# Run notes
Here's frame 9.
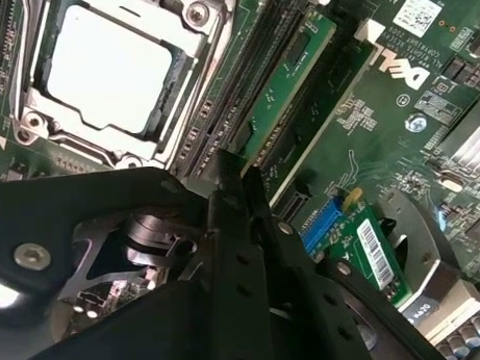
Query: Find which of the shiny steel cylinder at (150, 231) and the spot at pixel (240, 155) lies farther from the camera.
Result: spot at pixel (240, 155)
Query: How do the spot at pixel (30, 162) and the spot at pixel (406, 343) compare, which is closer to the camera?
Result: spot at pixel (406, 343)
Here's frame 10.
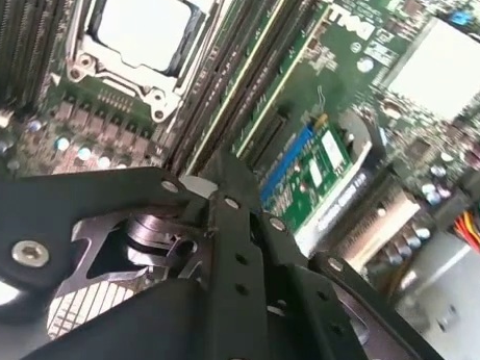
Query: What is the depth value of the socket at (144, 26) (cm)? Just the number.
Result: 22.5
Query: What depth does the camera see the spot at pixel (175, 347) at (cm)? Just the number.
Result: 7.2
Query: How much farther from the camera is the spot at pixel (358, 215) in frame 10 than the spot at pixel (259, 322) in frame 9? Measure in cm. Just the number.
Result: 21.2
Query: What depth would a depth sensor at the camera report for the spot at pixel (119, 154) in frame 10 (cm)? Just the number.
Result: 27.1
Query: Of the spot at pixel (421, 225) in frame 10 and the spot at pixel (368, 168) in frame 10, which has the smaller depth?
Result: spot at pixel (368, 168) in frame 10
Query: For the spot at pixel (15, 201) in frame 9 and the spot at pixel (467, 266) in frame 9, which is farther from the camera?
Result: spot at pixel (467, 266) in frame 9
